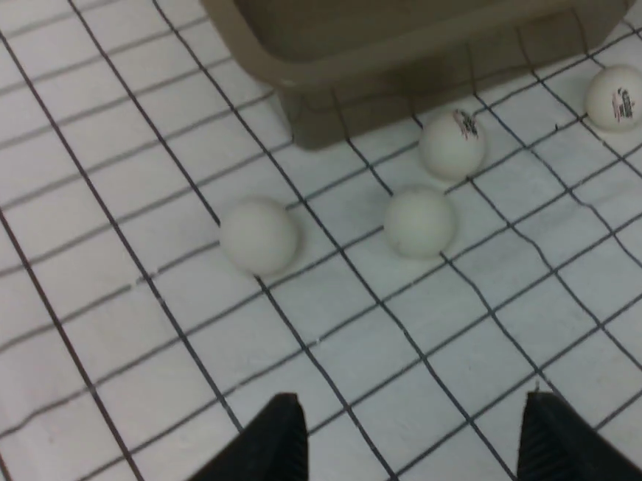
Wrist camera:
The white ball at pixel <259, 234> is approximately 38 mm in width.
